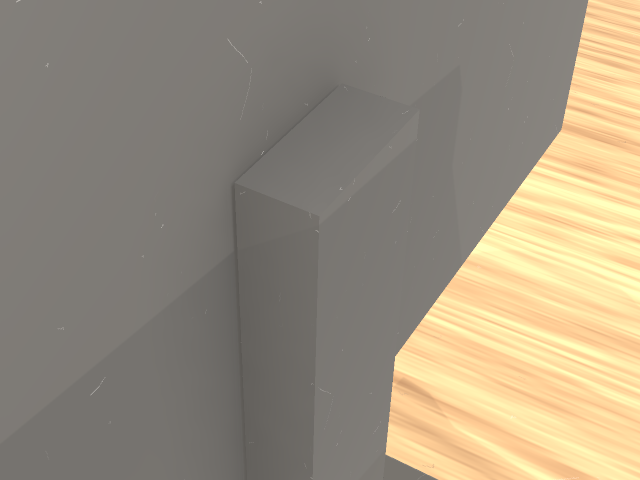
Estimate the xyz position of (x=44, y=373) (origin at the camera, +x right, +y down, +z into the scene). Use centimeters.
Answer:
(-5.9, 2.9, 22.3)

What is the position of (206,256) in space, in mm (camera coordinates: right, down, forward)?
(-29, 4, 269)

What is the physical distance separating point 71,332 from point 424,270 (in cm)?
24.3

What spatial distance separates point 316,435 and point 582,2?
30.8cm

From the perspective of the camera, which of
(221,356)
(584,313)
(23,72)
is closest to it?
(23,72)

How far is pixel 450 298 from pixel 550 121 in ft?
0.44

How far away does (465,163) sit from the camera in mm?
445

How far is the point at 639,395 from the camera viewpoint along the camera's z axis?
1.907ft

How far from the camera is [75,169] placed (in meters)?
0.21

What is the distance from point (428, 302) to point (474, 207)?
0.165 feet

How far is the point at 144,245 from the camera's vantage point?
240mm

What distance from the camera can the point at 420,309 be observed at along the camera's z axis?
0.46m

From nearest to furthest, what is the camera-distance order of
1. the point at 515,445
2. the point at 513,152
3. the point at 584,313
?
the point at 513,152
the point at 515,445
the point at 584,313

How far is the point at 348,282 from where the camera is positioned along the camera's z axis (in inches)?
11.44

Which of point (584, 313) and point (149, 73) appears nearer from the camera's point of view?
point (149, 73)

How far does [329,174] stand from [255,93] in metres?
0.03

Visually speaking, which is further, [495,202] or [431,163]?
[495,202]

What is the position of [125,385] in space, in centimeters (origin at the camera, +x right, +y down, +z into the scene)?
(-4.8, 3.6, 25.6)

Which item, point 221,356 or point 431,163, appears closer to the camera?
point 221,356

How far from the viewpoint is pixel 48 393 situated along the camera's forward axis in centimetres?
22.7

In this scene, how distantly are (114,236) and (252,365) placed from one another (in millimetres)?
91

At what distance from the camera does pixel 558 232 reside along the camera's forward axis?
68.6 cm

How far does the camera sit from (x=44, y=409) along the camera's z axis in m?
0.23
